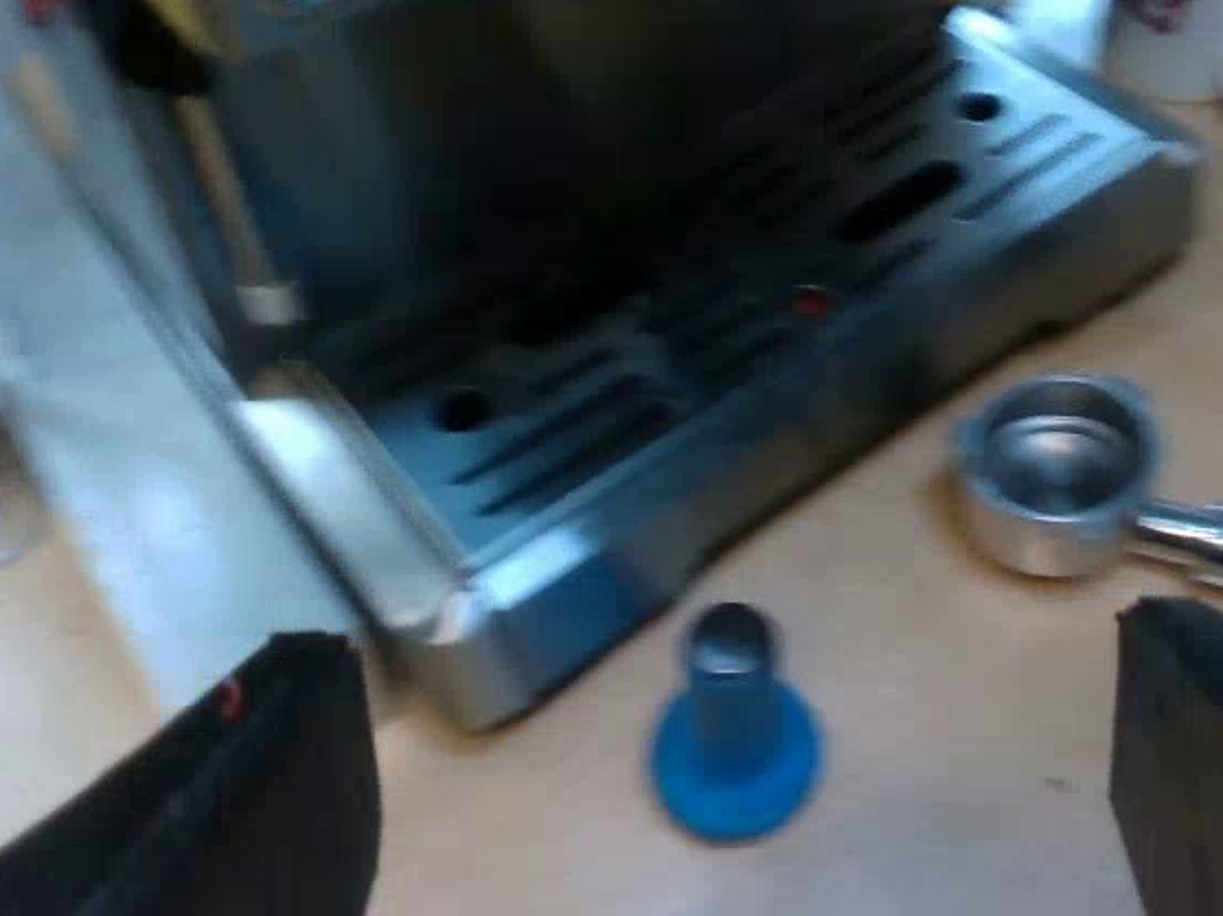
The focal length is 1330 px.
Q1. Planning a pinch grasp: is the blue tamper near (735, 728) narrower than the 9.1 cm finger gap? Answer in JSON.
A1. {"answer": true}

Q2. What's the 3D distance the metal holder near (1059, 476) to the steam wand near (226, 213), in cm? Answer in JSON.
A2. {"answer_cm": 26.7}

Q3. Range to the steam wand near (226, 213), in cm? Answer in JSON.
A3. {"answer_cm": 38.8}

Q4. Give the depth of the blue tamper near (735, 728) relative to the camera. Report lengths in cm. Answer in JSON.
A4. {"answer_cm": 34.7}

